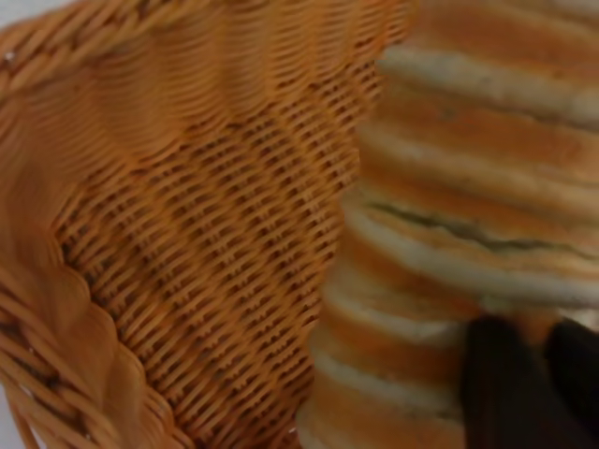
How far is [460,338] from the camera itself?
0.101 m

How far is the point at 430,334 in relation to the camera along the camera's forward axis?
10.2 centimetres
